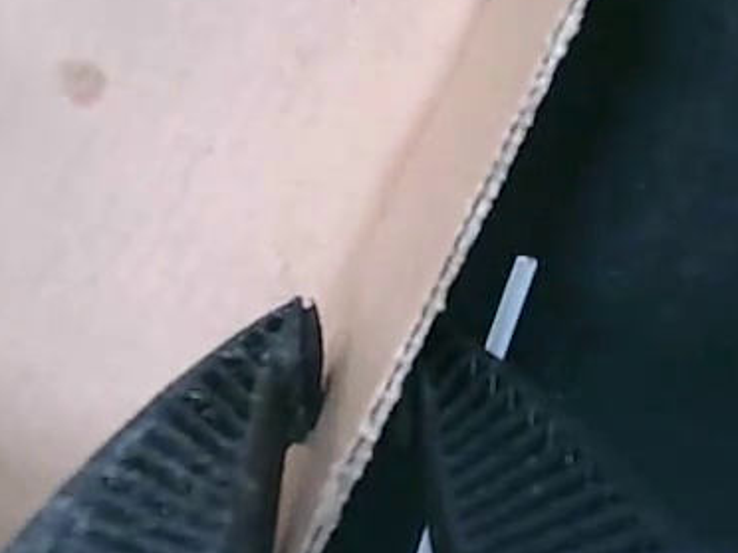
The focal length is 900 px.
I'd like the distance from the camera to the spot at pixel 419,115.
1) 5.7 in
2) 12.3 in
1
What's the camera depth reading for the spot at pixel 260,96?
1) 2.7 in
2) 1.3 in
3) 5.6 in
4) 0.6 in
3
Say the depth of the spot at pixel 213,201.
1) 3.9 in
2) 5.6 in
2
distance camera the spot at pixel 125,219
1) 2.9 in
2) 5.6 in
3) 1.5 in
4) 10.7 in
2
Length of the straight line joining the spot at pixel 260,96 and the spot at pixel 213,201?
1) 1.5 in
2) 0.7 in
2
